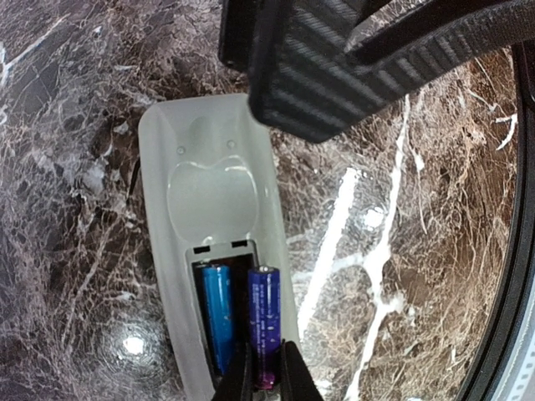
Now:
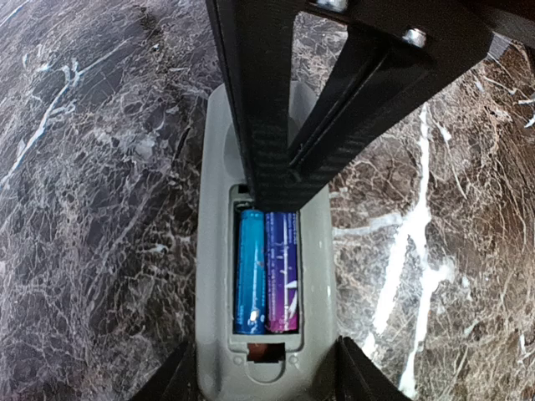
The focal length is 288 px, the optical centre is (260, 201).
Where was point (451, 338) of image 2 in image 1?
[392, 357]
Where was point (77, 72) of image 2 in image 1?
[5, 64]
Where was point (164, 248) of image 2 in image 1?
[131, 296]
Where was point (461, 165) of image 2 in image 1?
[428, 198]
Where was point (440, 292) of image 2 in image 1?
[387, 322]
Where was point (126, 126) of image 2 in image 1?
[69, 149]
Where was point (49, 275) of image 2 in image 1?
[19, 319]
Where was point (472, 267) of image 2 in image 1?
[420, 298]
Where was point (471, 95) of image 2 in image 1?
[451, 114]
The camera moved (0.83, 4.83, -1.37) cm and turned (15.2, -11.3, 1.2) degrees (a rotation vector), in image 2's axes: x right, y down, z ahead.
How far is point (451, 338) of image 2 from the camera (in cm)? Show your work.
Match in image 1: (392, 357)
Lens distortion: too large to triangulate
Estimated depth ≈ 9.7 cm
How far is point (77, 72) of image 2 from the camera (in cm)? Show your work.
Match in image 1: (5, 64)
Lens distortion: too large to triangulate
Estimated depth ≈ 15.4 cm
